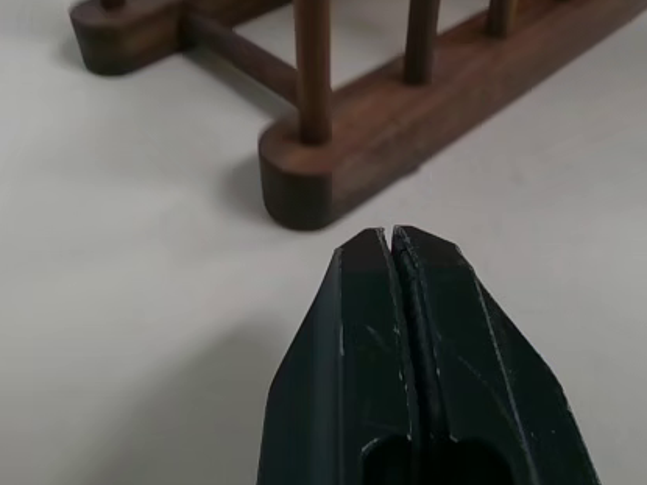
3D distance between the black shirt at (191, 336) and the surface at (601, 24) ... No black shirt in this image.
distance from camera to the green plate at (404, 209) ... No green plate visible.
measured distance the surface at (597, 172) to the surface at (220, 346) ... 11 cm.
